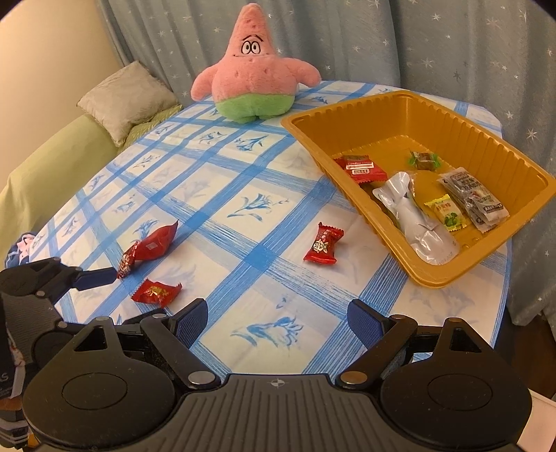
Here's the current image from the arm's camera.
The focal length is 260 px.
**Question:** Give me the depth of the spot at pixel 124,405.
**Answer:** 0.04 m

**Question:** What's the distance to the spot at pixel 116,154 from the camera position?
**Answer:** 1.11 m

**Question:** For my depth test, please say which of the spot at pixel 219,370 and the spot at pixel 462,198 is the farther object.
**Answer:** the spot at pixel 462,198

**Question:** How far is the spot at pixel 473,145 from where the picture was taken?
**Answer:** 0.23 m

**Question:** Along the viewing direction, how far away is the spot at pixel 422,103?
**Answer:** 0.28 m

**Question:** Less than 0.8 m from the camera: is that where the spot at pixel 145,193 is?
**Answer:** yes

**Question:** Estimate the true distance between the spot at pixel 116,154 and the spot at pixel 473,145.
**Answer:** 1.42 m

